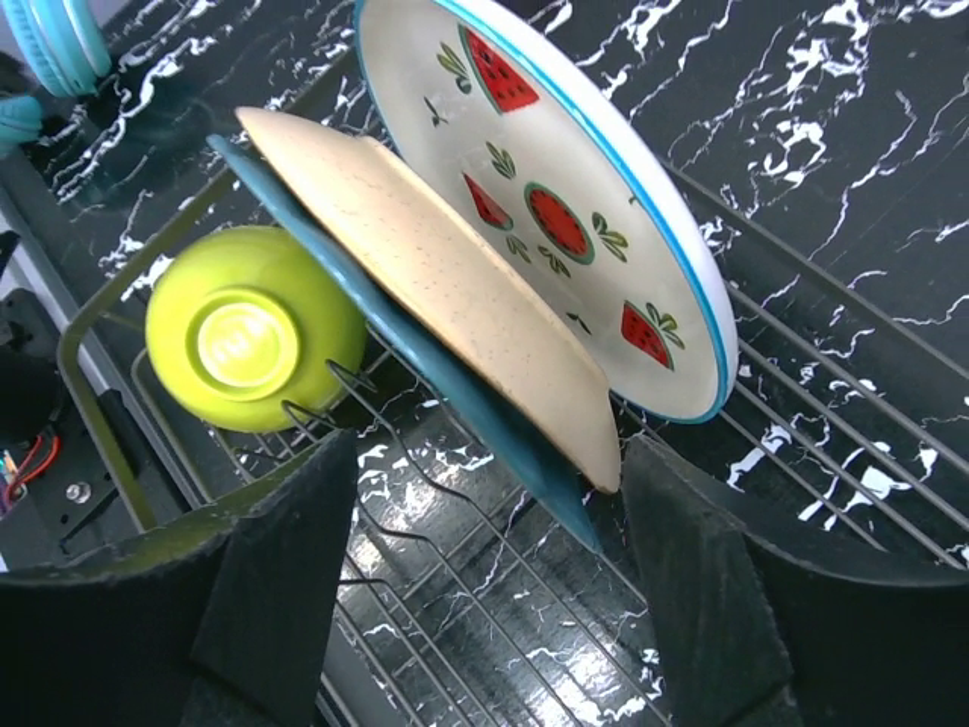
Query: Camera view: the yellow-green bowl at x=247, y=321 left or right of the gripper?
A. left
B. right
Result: A. left
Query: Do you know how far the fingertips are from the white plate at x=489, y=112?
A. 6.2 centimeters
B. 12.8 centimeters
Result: B. 12.8 centimeters
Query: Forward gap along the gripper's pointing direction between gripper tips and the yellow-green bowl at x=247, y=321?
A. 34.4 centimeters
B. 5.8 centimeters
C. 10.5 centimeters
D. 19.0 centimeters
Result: C. 10.5 centimeters
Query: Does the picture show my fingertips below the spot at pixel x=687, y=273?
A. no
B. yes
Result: B. yes
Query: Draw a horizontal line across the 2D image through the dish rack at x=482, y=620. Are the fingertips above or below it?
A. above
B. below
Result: A. above
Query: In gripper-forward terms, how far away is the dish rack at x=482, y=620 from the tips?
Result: 1.8 centimeters
